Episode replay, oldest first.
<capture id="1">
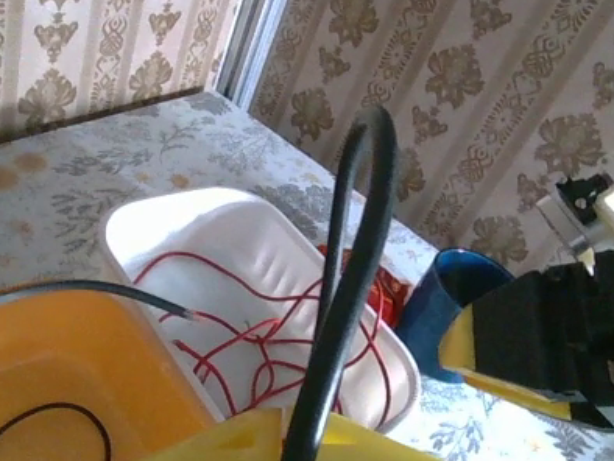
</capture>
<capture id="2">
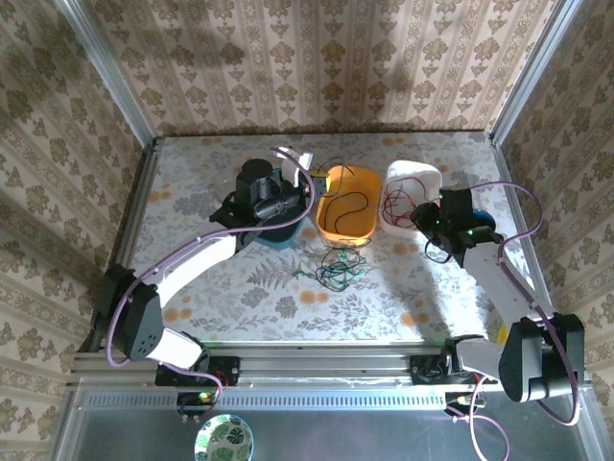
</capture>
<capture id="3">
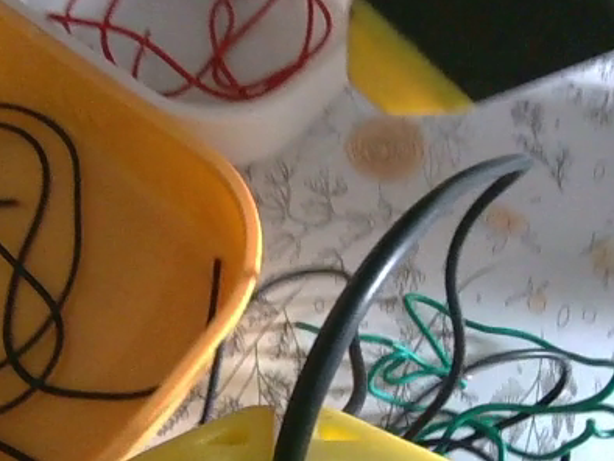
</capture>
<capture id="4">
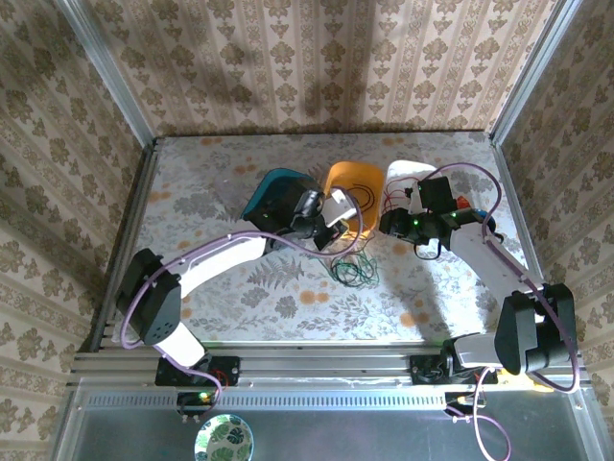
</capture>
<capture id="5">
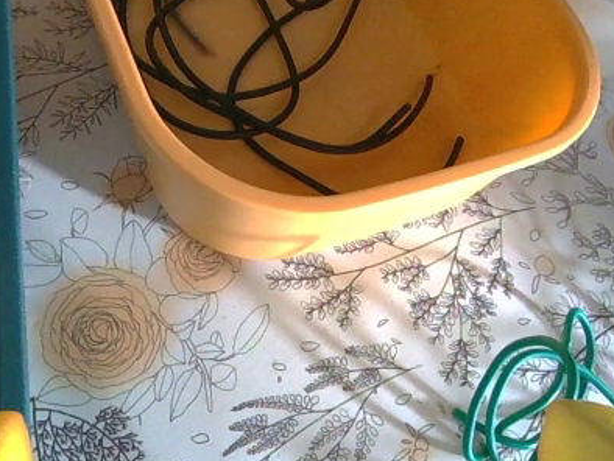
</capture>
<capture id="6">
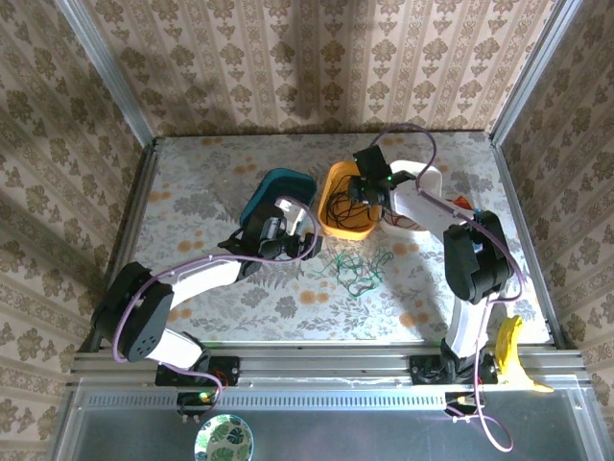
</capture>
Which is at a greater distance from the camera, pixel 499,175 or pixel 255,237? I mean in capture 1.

Pixel 499,175.

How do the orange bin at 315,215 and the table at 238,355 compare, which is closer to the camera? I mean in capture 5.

The orange bin.

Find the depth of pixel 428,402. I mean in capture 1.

50.6cm.

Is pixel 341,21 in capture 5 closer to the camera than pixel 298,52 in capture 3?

Yes.

